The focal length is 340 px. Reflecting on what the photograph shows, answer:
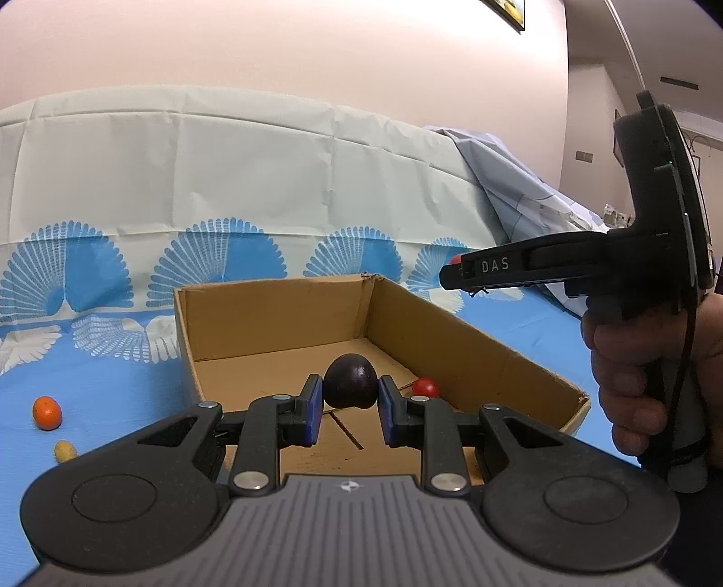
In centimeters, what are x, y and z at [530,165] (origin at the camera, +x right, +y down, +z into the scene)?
(89.7, -69.2, 142.6)

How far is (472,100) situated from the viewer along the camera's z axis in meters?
1.059

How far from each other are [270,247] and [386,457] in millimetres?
455

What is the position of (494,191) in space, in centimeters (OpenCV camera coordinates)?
(44.9, -35.1, 95.9)

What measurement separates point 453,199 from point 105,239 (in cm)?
85.8

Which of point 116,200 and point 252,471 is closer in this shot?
point 252,471

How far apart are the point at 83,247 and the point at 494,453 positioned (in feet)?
1.980

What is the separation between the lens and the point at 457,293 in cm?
86.6

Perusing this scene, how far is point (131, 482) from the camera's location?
5.0 cm

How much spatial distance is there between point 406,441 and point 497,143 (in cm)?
134.6

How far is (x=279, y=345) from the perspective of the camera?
448 millimetres

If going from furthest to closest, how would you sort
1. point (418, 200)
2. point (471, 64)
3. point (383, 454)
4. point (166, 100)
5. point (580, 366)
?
1. point (471, 64)
2. point (418, 200)
3. point (580, 366)
4. point (166, 100)
5. point (383, 454)

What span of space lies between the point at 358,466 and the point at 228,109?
61.4 centimetres

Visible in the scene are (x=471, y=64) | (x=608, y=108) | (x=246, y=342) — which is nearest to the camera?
(x=246, y=342)

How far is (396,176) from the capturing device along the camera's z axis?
0.775 m

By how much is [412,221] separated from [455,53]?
752 mm

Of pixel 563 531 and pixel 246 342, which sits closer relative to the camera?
pixel 563 531

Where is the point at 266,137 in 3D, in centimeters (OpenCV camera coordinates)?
(-16.5, -31.7, 58.0)

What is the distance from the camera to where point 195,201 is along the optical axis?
525 mm

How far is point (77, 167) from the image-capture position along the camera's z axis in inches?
15.06

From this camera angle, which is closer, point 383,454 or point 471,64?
point 383,454

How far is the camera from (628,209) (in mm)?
2583

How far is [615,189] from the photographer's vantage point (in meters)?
2.364
